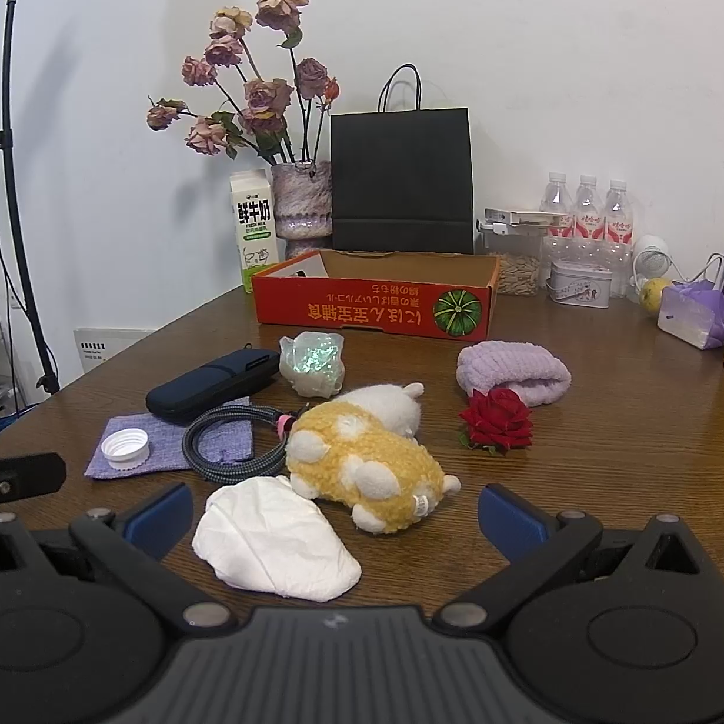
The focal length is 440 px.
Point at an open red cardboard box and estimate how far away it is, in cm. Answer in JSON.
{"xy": [377, 307], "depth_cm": 54.3}
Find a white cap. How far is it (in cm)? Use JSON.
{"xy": [124, 448], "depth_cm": 31.6}
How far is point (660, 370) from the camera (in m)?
0.419
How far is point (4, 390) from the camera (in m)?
1.448
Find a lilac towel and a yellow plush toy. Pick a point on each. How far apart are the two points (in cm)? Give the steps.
Lilac towel: pixel (513, 371), depth ≈ 35.3 cm
Yellow plush toy: pixel (366, 460), depth ≈ 24.0 cm
Gap across the image ≈ 14.4 cm
Depth gap = 35.3 − 24.0 = 11.3 cm
Straight-line distance = √(gap across the image² + depth gap²) = √(14.4² + 11.3²) = 18.3 cm
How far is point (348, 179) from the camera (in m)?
0.720
